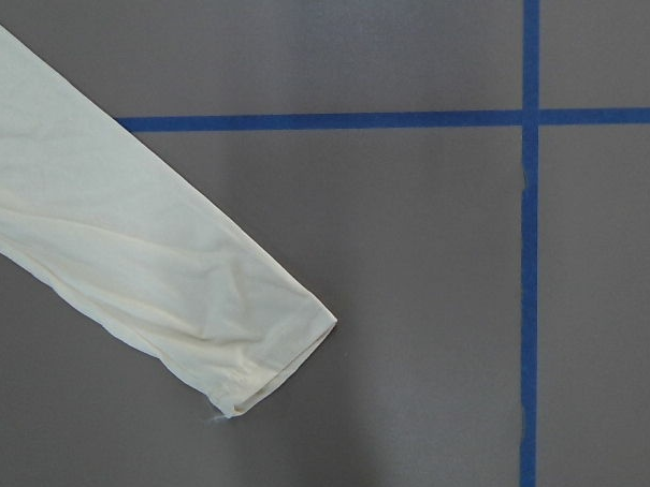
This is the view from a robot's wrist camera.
Roughly how far is the spot at (300, 259) from the spot at (193, 410) in the actual scene? Answer in a sentence. I get 4.9 inches.
how far away is the spot at (562, 217) from the camera in this shot
Tell me briefly. Maybe 12.2 inches.
Camera distance of the spot at (42, 251)? Answer in a sentence. The spot at (42, 251) sits about 13.2 inches away.
Find the distance between the spot at (152, 311) and the camera. Answer in a sentence. The camera is 12.9 inches from the spot at (152, 311).
How much distance separates the camera from the spot at (322, 200)? Answer in a sentence. The spot at (322, 200) sits about 12.7 inches away.
From where this photo was taken, how far away is the spot at (300, 259)? Tell me briefly. Approximately 12.8 inches.
